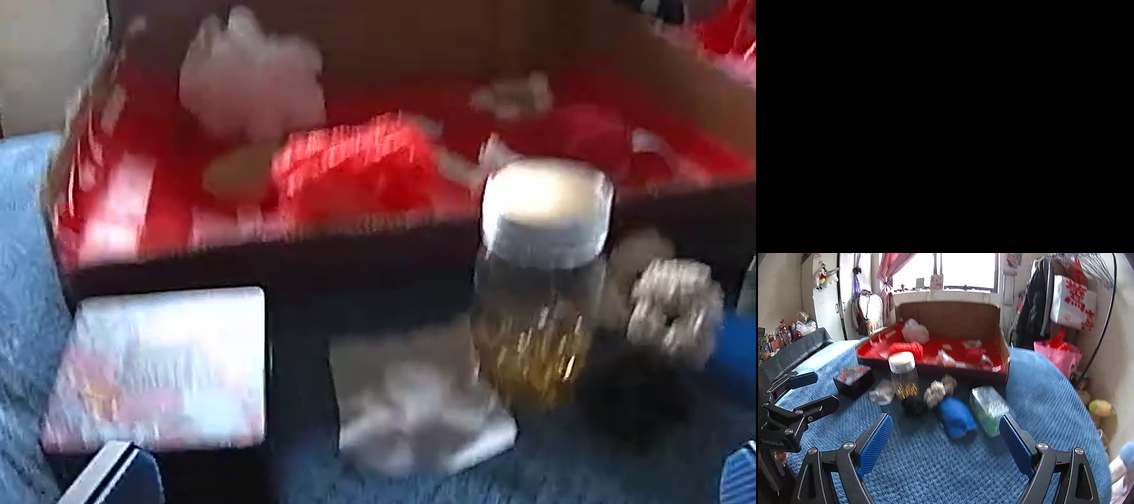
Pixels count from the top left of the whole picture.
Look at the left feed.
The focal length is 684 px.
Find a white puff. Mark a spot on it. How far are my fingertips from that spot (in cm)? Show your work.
Where the fingertips would meet: at (438, 430), depth: about 13.1 cm
White puff: at (249, 70), depth: about 37.6 cm
Forward = object depth - fingertip depth = 37.6 - 13.1 = 24.5 cm
Right of the fingertips: about -11.0 cm
Down from the fingertips: about -14.0 cm
Total distance = sqrt(forward^2 + right^2 + down^2) = sqrt(24.5^2 + (-11.0)^2 + (-14.0)^2) = 30.3 cm
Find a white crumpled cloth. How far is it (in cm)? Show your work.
Pixel: (421, 415)
Edges: (338, 417), (491, 388)
Apparent size = sqrt((491 - 338)^2 + (417 - 388)^2) = 156 px
Real size: about 5.4 cm
Distance from the camera = focal length * real size / apparent size = 684 * 5.4 / 156 = 23.7 cm
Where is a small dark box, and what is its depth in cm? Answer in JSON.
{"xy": [166, 381], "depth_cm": 19.0}
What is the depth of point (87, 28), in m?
1.625
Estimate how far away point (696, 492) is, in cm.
20.6
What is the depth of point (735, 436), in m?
0.227
